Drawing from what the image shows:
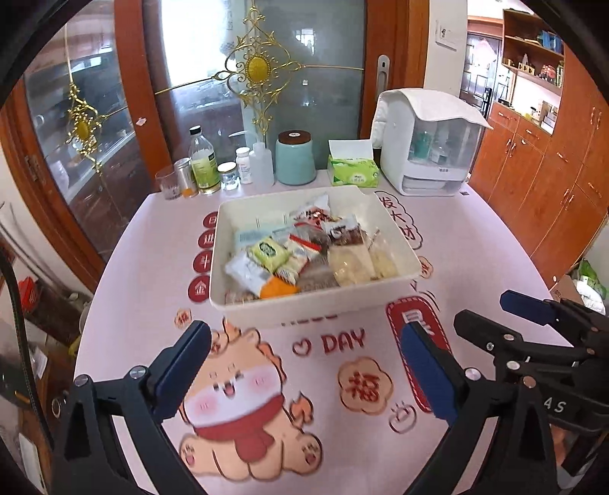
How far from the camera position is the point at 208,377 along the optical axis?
0.30 m

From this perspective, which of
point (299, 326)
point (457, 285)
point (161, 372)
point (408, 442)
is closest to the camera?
point (161, 372)

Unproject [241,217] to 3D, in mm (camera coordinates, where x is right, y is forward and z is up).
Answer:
(-127, 470, 84)

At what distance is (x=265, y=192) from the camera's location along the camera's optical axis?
61.4cm

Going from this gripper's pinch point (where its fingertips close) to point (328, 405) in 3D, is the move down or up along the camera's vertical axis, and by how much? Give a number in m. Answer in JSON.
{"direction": "down", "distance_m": 0.169}

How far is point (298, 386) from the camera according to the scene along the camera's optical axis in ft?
0.97

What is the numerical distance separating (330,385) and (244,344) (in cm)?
14.4

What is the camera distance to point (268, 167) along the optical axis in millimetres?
590

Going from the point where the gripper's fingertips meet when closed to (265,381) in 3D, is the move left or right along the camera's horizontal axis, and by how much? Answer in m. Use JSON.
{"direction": "left", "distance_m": 0.054}

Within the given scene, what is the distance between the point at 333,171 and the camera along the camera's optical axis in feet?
1.91

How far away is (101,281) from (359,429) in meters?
0.62

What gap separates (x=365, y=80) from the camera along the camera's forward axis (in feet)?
1.65

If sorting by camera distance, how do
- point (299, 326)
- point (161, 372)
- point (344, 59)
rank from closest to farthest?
point (161, 372)
point (299, 326)
point (344, 59)

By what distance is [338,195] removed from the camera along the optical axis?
1.564ft

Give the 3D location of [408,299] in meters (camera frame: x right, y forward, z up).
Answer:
(0.188, 0.385, -0.074)

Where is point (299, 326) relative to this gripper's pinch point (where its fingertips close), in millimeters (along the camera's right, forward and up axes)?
(-5, 228, -74)

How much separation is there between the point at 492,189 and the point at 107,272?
8.399 feet

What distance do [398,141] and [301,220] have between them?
1.112 ft

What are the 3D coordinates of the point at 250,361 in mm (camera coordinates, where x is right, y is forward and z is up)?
(-79, 321, -155)

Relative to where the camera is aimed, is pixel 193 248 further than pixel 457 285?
Yes

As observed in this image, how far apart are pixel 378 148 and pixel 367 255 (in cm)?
40.9

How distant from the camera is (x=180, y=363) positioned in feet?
0.26

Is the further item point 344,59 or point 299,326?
point 344,59

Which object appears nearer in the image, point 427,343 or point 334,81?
point 427,343

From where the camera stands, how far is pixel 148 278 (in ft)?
1.39

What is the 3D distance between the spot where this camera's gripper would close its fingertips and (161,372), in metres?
0.08

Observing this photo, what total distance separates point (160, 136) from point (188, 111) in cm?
11.3
